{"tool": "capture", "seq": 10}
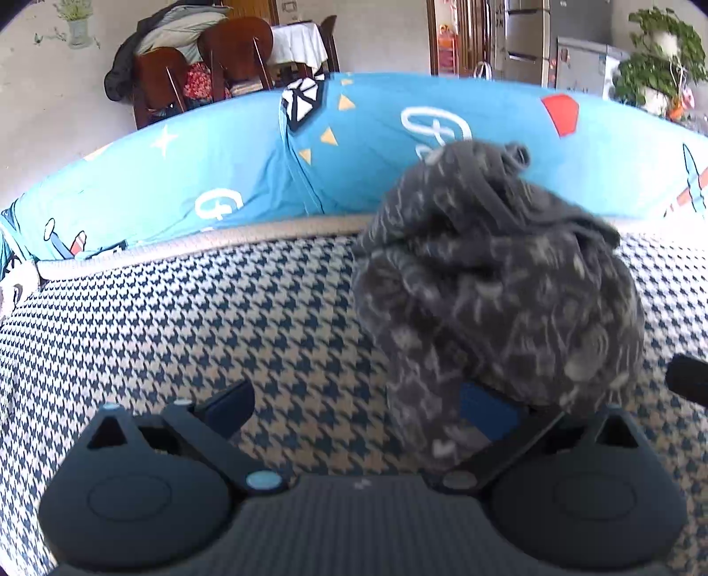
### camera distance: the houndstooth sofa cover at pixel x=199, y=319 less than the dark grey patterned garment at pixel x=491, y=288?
No.

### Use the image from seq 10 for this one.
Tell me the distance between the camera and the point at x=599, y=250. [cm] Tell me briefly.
About 18.4 cm.

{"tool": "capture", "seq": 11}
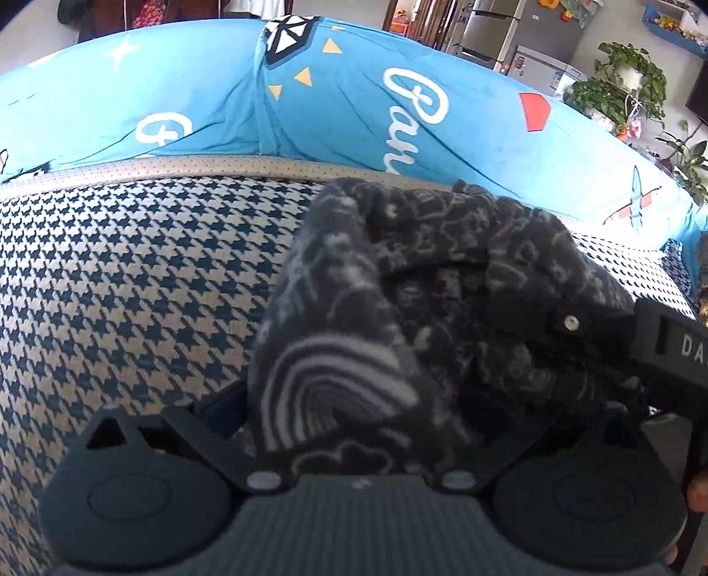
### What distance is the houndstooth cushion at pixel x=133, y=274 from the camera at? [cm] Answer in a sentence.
I'd say 21.4 cm.

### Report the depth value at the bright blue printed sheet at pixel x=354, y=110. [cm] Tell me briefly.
Roughly 31.4 cm.

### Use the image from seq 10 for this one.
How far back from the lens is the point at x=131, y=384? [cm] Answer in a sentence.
It's 26.4 cm away.

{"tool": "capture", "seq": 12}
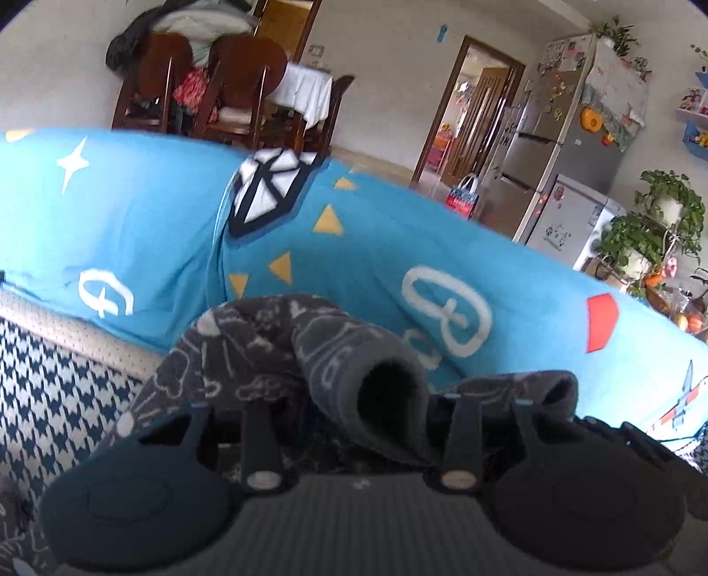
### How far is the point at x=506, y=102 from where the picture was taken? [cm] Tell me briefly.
Estimated at 308.8 cm.

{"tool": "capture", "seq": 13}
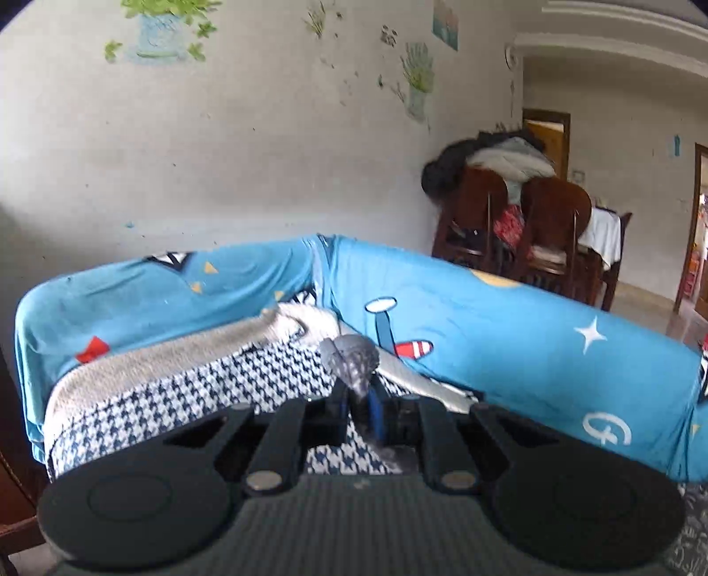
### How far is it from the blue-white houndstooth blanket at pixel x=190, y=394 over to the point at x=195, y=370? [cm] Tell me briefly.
About 5.9 cm, straight-line.

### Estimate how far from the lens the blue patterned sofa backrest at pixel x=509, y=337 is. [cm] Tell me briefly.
Around 42.8 cm.

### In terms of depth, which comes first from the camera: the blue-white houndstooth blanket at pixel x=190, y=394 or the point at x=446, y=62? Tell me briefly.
The blue-white houndstooth blanket at pixel x=190, y=394, it seems.

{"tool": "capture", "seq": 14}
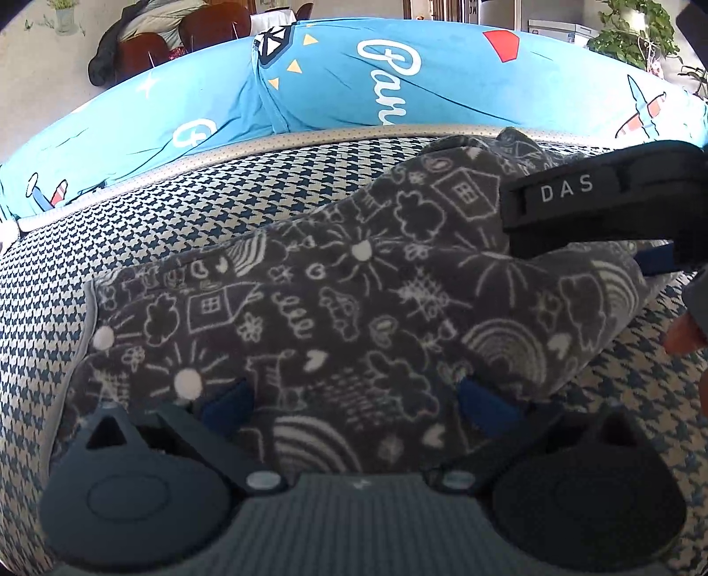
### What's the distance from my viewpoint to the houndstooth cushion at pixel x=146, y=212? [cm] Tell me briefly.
Around 31.6 cm.

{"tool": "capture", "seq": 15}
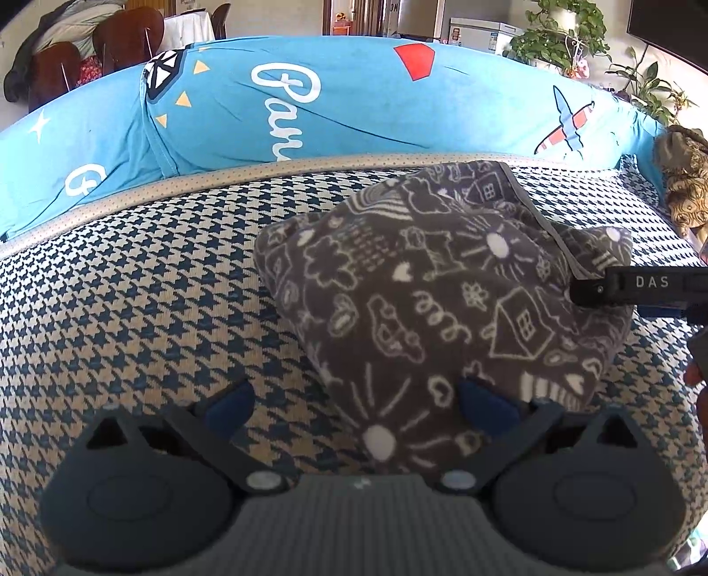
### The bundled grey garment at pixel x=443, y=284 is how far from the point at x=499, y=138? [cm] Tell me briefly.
39.2 cm or so.

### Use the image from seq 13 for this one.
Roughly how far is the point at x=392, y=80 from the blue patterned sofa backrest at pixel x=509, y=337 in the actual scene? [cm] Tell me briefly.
approx 133.3 cm

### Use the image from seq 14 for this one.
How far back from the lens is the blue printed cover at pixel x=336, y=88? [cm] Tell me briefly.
Roughly 36.5 cm from the viewpoint.

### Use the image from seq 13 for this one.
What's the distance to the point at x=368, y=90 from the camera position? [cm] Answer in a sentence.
The depth is 115.8 cm.

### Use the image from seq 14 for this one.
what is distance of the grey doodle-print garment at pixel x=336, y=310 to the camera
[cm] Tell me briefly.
Approximately 16.9 cm.

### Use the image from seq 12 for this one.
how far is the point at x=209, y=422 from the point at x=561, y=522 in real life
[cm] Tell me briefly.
Somewhere around 8.7 cm.

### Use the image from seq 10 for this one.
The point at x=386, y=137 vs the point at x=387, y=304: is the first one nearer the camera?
No.

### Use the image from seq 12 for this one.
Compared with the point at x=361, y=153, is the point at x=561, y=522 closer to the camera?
Yes.

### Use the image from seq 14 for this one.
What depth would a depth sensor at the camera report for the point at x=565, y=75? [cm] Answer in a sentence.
Its depth is about 33.9 cm.

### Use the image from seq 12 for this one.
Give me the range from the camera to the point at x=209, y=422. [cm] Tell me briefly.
8.2 cm from the camera.

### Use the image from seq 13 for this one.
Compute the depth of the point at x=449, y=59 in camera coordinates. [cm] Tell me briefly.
148.2 cm.

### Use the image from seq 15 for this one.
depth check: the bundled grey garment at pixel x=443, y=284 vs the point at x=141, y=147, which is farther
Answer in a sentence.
I'd go with the point at x=141, y=147.

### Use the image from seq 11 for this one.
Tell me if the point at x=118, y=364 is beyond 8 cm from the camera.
Yes.

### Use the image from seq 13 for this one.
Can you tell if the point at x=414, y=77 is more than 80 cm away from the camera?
Yes.

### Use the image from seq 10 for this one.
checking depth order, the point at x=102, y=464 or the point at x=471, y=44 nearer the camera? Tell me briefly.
The point at x=102, y=464, it seems.

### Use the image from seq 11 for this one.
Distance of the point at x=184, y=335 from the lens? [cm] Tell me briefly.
Roughly 19.8 cm from the viewpoint.

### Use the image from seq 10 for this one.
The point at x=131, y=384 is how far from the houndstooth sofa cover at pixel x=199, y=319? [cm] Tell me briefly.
Best guess: 10.2 cm.

